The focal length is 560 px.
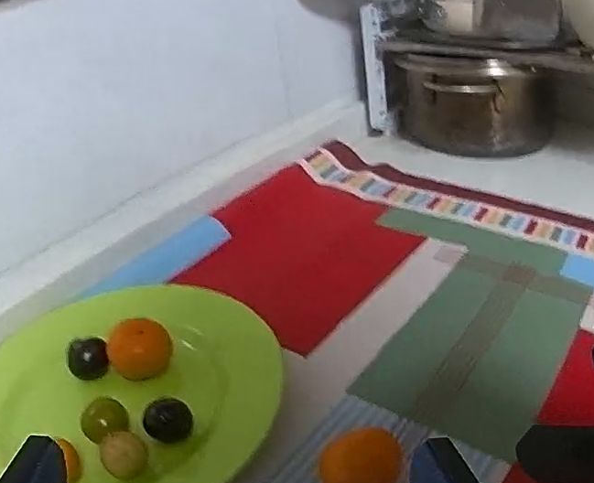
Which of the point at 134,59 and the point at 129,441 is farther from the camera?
the point at 134,59

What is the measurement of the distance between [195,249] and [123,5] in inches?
8.49

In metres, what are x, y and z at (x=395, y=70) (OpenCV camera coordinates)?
(0.119, -0.202, 0.637)

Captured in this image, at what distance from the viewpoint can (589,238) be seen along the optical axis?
448mm

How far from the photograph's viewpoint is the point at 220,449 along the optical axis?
0.277 m

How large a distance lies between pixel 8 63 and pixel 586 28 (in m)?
0.521

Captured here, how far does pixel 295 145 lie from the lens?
0.592 metres

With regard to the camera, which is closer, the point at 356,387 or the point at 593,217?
the point at 356,387

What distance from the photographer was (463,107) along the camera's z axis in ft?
1.916

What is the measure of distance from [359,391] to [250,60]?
350 millimetres

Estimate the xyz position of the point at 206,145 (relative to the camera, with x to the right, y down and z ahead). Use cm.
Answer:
(-8.3, -9.0, 51.7)

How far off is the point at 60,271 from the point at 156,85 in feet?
0.573

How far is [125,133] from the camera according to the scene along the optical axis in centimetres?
44.1

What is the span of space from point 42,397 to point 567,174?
55.1 centimetres

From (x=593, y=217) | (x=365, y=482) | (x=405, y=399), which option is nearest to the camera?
(x=365, y=482)

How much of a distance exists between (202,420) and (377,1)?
20.60 inches

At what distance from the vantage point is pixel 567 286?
0.392 metres

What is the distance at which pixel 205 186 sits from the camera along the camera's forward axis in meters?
0.509

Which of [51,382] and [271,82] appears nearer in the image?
[51,382]

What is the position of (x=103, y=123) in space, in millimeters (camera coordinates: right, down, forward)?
(-151, -96, 422)

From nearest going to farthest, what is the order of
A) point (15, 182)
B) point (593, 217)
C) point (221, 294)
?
point (15, 182)
point (221, 294)
point (593, 217)

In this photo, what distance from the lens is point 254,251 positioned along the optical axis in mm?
477

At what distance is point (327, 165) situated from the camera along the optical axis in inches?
23.52
